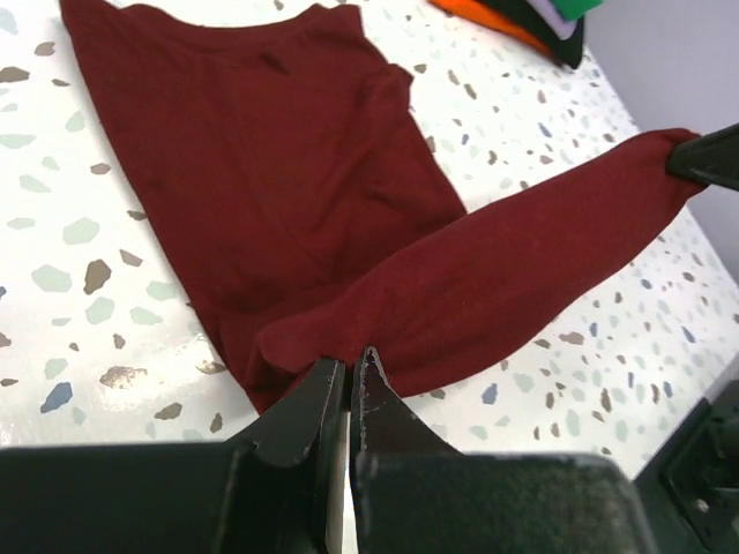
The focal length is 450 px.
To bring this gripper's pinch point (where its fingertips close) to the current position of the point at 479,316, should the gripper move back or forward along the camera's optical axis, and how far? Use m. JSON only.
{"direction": "forward", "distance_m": 0.033}

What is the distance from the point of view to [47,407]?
21.3 centimetres

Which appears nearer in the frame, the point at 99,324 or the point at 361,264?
the point at 99,324

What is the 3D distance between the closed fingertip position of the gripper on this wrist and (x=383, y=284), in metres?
0.028

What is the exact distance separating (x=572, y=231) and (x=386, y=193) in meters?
0.164

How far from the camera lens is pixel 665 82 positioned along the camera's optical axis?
0.605 m

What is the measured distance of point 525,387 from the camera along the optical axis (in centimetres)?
35.3

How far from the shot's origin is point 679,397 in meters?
0.437

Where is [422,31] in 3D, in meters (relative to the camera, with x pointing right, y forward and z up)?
(0.047, 0.464, 0.259)

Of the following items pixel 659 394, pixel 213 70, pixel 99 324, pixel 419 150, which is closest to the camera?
pixel 99 324

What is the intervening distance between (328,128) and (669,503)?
41.9 centimetres

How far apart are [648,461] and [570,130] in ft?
1.188

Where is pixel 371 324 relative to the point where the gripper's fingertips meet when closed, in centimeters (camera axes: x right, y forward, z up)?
(0.6, 0.2, 1.0)

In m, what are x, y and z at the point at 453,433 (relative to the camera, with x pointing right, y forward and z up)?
(0.052, 0.309, -0.105)

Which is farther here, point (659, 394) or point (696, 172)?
point (659, 394)

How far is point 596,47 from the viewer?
2.151ft

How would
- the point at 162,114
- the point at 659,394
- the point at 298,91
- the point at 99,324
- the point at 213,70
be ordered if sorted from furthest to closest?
1. the point at 659,394
2. the point at 298,91
3. the point at 213,70
4. the point at 162,114
5. the point at 99,324

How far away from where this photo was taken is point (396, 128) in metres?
0.373

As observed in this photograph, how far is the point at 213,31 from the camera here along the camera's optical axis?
1.098ft

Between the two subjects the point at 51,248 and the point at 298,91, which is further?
the point at 298,91

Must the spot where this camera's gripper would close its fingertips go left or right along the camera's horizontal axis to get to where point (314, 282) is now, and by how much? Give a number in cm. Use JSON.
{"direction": "left", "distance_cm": 3.3}

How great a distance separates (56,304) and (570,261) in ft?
0.841

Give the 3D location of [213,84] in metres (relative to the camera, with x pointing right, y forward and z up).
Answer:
(-0.114, 0.311, 0.136)

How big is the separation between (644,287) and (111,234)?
49.4 cm

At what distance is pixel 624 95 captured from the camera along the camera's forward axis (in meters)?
0.646

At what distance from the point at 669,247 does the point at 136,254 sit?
0.560 meters

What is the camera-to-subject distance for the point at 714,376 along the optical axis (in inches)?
18.81
